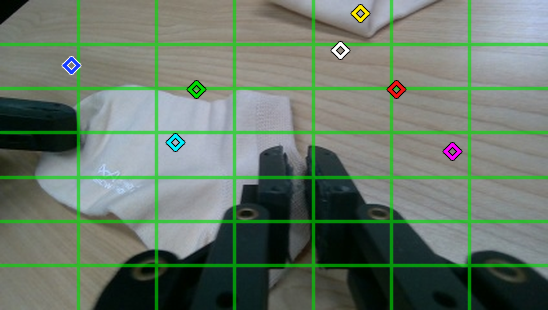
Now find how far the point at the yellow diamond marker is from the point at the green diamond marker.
10.4 cm.
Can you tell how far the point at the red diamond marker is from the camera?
13.0 cm.
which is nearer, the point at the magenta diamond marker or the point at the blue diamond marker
The point at the magenta diamond marker.
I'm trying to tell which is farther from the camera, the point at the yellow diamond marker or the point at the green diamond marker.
The point at the green diamond marker.
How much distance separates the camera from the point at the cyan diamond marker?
15.1 cm.
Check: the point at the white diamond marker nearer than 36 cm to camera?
Yep.
